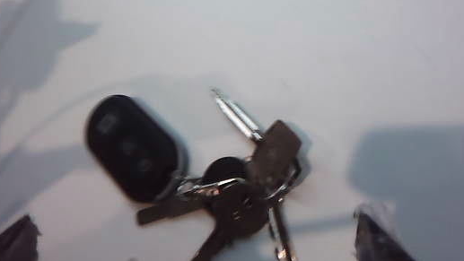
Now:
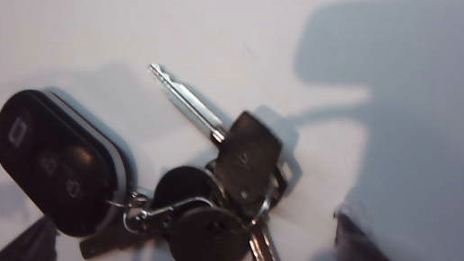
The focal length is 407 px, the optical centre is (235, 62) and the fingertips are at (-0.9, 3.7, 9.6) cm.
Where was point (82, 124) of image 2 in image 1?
[157, 122]
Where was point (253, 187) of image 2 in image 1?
[276, 174]
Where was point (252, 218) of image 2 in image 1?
[272, 193]
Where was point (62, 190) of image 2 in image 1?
[135, 166]
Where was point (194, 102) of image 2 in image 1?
[240, 114]
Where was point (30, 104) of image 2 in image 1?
[120, 105]
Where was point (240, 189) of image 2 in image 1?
[266, 175]
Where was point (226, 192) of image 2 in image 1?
[256, 177]
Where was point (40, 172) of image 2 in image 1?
[120, 152]
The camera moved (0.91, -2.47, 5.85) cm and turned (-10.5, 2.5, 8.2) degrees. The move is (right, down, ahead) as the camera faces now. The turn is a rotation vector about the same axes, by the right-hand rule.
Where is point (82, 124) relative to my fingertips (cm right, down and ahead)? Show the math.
Same point in image 1: (157, 122)
Lens distortion: small
Corrected for the turn = (157, 122) rotated by (10.5, -2.5, -8.2) degrees = (144, 59)
Shift in y = 59 − 124 = -65 px
Pixels from centre = 59 − 62 = -3 px
Depth = (focal length × move down − pixels from centre × move ahead) / shift = (407 × (-2.47) − (-3) × 5.85) / (-65) = (-1005.29 − (-17.55)) / (-65) = -987.74 / (-65) = 15.2 cm
Right of the camera = (x − centre x) × depth / focal length = (82 − 235) × 15.2 / 407 = -5.7 cm
Down from the camera = (y − centre y) × depth / focal length = (124 − 62) × 15.2 / 407 = 2.3 cm
From the fingertips = (right, down, depth) − fingertips = (-5.7, 2.3, 15.2) − (-0.9, 3.7, 9.6) = (-4.8, -1.4, 5.6) cm
Is that point where the fingertips would close? no
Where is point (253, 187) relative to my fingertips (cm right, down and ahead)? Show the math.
Same point in image 1: (276, 174)
Lens distortion: small
Corrected for the turn = (276, 174) rotated by (10.5, -2.5, -8.2) degrees = (267, 91)
Shift in y = 91 − 187 = -96 px
Pixels from centre = 91 − 62 = 29 px
Depth = (focal length × move down − pixels from centre × move ahead) / shift = (407 × (-2.47) − 29 × 5.85) / (-96) = (-1005.29 − 169.65) / (-96) = -1174.94 / (-96) = 12.2 cm
Right of the camera = (x − centre x) × depth / focal length = (253 − 235) × 12.2 / 407 = 0.5 cm
Down from the camera = (y − centre y) × depth / focal length = (187 − 62) × 12.2 / 407 = 3.7 cm
From the fingertips = (right, down, depth) − fingertips = (0.5, 3.7, 12.2) − (-0.9, 3.7, 9.6) = (1.4, 0.0, 2.6) cm
Is that point where the fingertips would close? no
